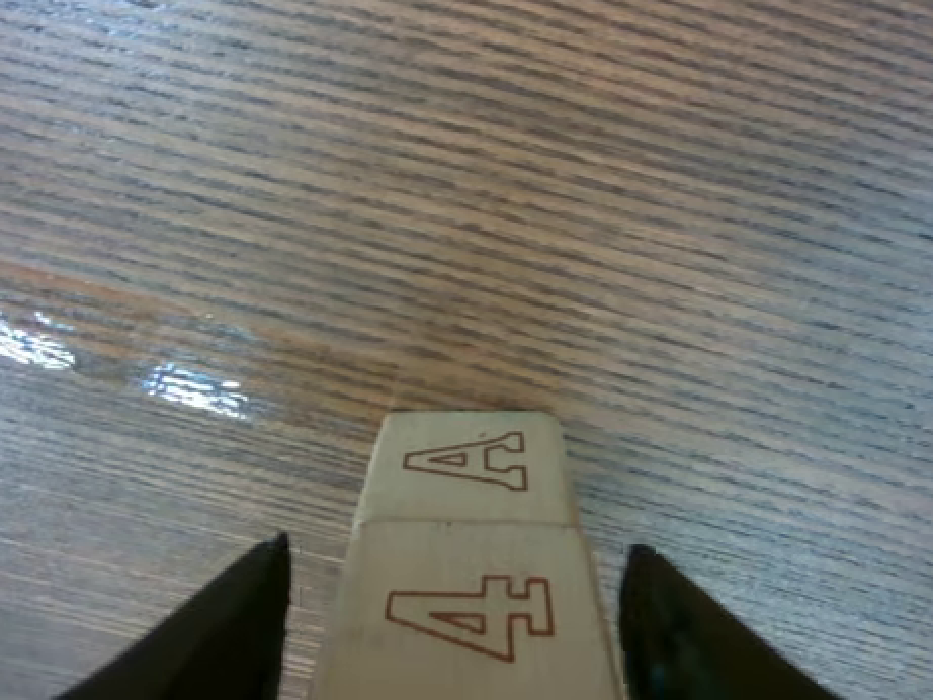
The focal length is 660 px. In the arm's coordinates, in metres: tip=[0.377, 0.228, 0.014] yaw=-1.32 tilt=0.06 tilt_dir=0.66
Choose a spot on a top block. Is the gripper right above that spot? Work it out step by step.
Top block: pixel (468, 466)
Spot straight below the gripper: (458, 479)
Gap right in the image ≈ 0.002 m
Gap up in the image ≈ 0.014 m
Image right, in the arm's axes = (cos(yaw), sin(yaw)) = (cos(-1.32), sin(-1.32)) = (0.248, -0.969)
Image up, in the arm's axes = (-sin(yaw), cos(yaw)) = (0.969, 0.248)
Move = gap right × image right + gap up × image up = 0.002 × (0.248, -0.969) + 0.014 × (0.969, 0.248) = (0.014, 0.002) m
New position = tip + move = (0.377, 0.228) + (0.014, 0.002) = (0.391, 0.230) m
Distance to move = √(0.014² + 0.002²) = 0.014 m
Lined up (within 0.02 m)? 0.014 < 0.02, so yes
